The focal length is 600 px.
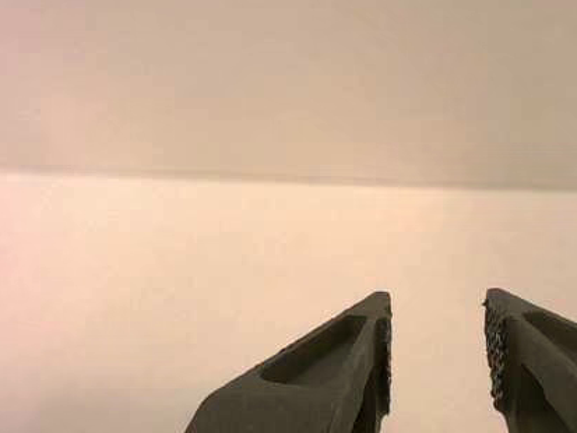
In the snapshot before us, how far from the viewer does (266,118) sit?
2.170 ft

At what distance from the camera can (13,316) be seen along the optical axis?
0.655 metres

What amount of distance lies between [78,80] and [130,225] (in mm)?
169

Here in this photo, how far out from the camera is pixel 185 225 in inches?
27.52

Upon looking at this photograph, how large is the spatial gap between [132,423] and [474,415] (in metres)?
0.285

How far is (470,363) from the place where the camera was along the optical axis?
495 mm

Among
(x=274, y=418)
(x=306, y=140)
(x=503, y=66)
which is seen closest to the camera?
(x=274, y=418)

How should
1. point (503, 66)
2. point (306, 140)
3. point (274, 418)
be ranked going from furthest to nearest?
1. point (306, 140)
2. point (503, 66)
3. point (274, 418)

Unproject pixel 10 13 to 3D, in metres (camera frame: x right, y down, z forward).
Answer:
(-0.279, -0.210, 0.672)

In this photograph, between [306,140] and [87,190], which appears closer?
[306,140]

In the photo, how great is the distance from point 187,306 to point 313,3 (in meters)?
0.315

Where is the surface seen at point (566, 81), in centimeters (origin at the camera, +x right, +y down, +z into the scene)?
(26.3, -12.9, 52.6)

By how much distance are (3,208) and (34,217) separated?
51 millimetres

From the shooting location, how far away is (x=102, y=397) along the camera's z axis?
0.559m

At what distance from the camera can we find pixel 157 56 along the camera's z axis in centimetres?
65.0

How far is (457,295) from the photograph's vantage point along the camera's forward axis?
54.8cm

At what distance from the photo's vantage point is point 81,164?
80.1cm

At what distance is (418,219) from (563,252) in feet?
0.508

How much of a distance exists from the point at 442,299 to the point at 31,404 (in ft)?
1.230

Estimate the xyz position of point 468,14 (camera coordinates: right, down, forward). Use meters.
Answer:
(0.162, -0.183, 0.513)

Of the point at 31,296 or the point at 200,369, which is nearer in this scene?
the point at 200,369

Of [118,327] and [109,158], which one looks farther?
[109,158]

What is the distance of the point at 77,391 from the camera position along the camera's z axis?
56.9cm
